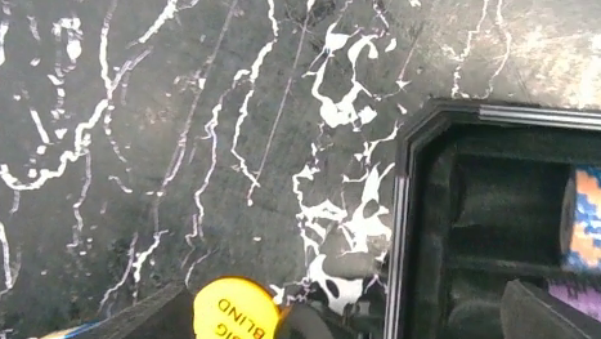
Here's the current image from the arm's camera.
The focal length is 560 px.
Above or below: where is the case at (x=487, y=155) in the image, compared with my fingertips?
above

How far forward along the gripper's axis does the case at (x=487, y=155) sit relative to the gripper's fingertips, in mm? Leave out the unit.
65

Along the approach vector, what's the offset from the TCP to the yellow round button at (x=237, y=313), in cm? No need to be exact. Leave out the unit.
6

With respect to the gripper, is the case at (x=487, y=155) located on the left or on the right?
right

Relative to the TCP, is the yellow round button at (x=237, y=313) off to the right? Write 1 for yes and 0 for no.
0

